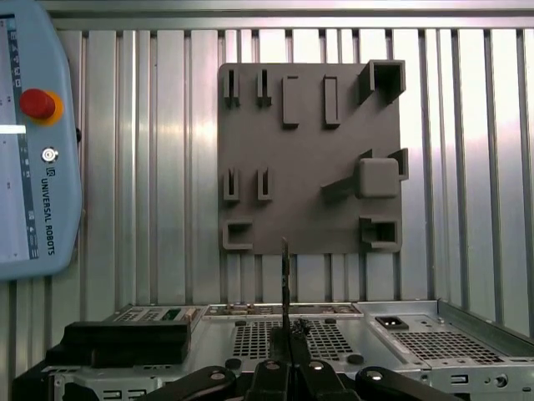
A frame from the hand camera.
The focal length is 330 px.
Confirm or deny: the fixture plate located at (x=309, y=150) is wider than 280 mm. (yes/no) no
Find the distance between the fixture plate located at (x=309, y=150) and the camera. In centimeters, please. 37.4 cm
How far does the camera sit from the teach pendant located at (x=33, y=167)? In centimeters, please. 34.0 cm
